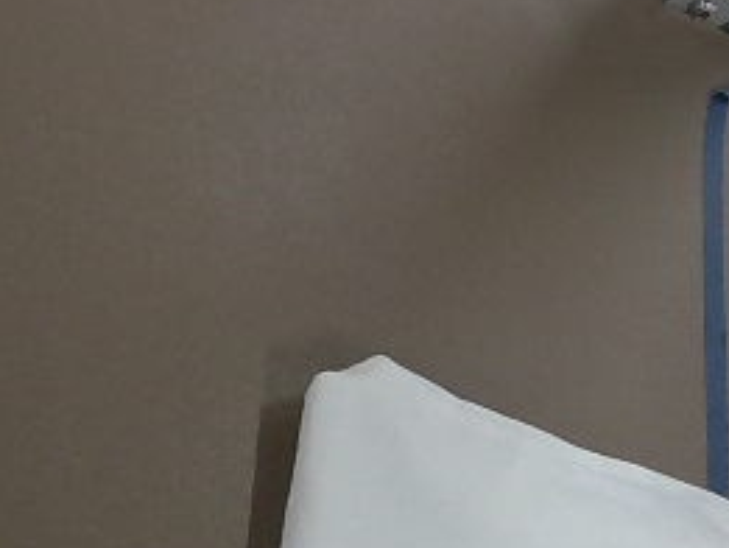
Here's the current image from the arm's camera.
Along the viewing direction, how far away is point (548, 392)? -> 15.9 in
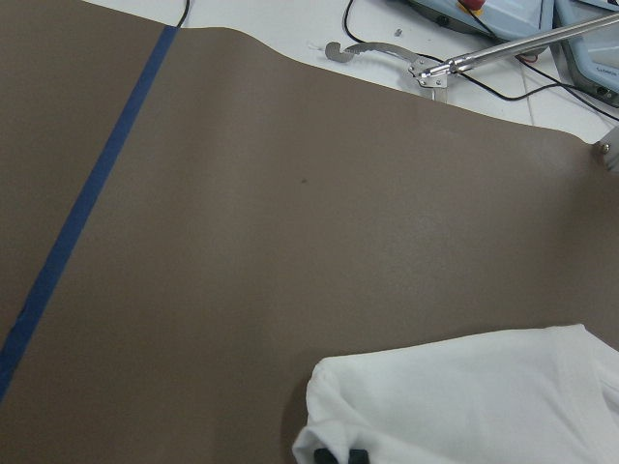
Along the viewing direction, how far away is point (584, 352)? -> 11.0 in
